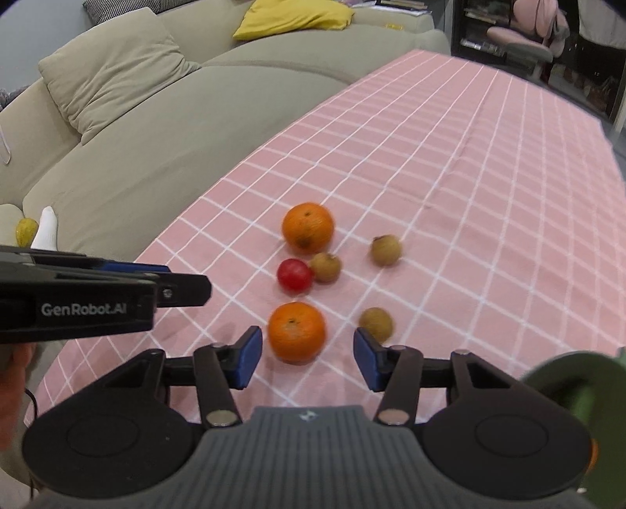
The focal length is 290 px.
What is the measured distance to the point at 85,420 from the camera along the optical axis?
0.139 feet

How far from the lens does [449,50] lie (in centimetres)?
105.3

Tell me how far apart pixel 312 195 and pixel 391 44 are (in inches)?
31.30

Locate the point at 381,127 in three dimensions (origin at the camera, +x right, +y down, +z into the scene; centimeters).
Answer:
(10.4, -19.9, 38.7)

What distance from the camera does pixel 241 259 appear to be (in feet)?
0.90

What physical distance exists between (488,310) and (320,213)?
16.7 cm

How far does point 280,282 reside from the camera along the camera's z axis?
9.43 inches

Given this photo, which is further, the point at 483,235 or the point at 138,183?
the point at 138,183

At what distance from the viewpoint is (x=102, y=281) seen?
0.08 m

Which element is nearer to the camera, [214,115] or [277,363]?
[277,363]

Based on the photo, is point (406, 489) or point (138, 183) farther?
point (138, 183)

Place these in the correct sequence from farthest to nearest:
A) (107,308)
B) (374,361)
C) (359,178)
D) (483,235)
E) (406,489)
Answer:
(359,178) > (483,235) > (374,361) > (107,308) > (406,489)

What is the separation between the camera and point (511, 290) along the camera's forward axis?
0.22 metres

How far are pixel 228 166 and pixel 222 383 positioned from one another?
1.239ft

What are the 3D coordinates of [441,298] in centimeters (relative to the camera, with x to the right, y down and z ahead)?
(11.0, 2.9, 22.7)

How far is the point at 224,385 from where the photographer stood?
7.3 cm

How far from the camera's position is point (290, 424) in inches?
2.04

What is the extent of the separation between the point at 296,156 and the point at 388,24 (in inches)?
44.18

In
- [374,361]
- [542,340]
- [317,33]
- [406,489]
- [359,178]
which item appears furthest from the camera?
[317,33]

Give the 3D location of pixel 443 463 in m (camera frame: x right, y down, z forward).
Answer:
(0.024, 0.035, 0.039)

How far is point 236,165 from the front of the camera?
37.0 cm

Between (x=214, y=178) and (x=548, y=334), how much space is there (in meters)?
0.43

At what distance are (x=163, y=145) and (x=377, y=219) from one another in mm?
390
